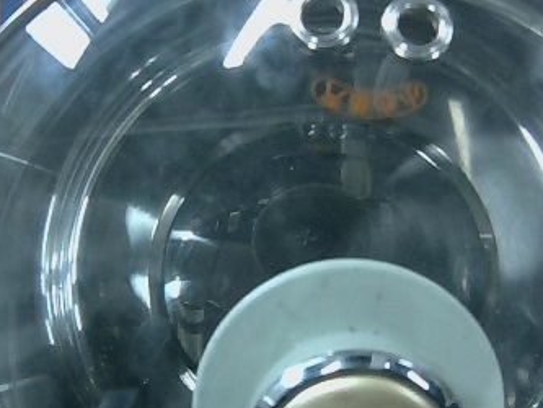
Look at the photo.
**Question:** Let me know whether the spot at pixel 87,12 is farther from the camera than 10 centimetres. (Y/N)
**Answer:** Y

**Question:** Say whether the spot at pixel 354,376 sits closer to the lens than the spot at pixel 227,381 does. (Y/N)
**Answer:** Y

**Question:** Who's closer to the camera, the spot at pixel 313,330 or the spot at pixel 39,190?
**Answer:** the spot at pixel 313,330

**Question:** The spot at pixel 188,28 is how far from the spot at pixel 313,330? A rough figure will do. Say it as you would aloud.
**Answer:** eight centimetres

